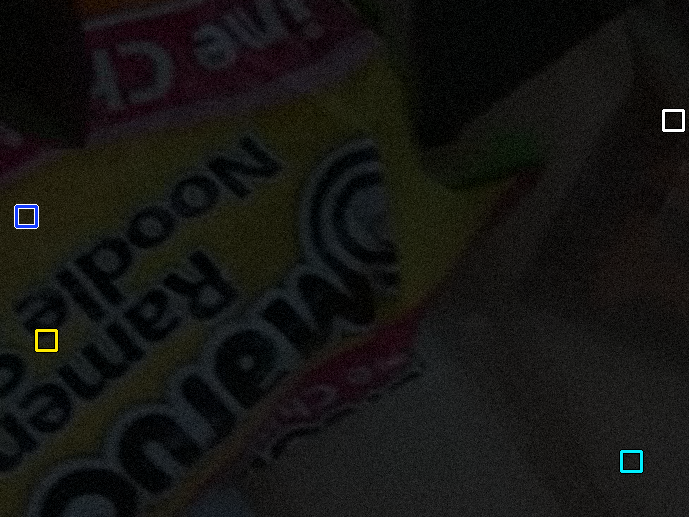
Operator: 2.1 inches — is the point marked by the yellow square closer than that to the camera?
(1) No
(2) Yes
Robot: (1)
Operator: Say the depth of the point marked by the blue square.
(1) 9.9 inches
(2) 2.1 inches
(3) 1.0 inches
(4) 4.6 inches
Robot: (4)
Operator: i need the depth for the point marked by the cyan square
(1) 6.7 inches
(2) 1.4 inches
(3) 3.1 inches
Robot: (1)
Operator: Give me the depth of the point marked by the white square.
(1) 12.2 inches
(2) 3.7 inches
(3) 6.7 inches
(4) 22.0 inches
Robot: (3)
